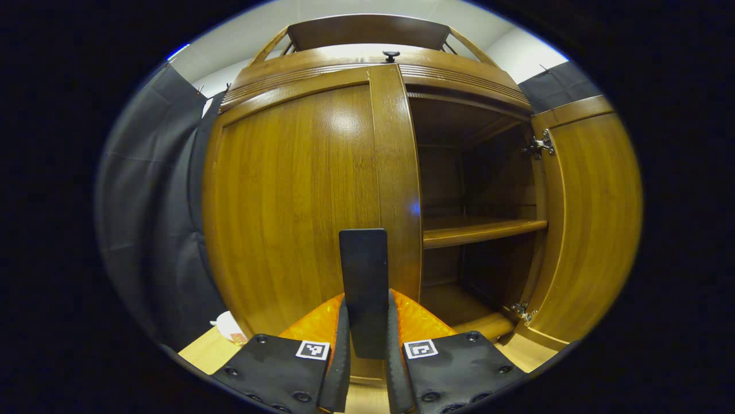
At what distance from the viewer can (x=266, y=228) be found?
0.18 m

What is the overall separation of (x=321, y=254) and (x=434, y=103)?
0.28 meters

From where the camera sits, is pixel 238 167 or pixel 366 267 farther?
pixel 238 167

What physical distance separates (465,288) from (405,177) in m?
0.57

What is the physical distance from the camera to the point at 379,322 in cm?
11.5

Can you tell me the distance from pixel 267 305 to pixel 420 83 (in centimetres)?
41.6

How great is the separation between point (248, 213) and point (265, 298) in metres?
0.13

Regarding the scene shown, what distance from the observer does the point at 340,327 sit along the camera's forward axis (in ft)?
0.28

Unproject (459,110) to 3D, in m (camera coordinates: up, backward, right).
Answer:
(0.191, -0.237, 0.155)

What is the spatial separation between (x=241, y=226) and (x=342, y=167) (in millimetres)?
158

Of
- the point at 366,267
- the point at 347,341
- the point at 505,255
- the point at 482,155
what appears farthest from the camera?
the point at 482,155

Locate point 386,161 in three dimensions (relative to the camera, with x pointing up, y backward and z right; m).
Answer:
(0.048, -0.153, 0.016)

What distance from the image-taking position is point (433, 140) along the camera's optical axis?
0.44 meters

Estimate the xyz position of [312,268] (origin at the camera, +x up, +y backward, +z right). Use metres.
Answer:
(-0.067, -0.173, -0.056)

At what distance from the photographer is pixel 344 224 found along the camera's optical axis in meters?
0.17

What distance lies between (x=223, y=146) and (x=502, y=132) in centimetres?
54.7

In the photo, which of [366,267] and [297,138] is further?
[297,138]

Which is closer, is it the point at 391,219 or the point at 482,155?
the point at 391,219

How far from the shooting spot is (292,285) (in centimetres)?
18.1

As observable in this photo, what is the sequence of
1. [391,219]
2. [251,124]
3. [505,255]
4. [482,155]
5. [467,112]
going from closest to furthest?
1. [391,219]
2. [251,124]
3. [467,112]
4. [505,255]
5. [482,155]

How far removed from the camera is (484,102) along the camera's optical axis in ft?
0.67

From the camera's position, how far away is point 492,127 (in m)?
0.29

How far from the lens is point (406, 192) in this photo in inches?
5.90
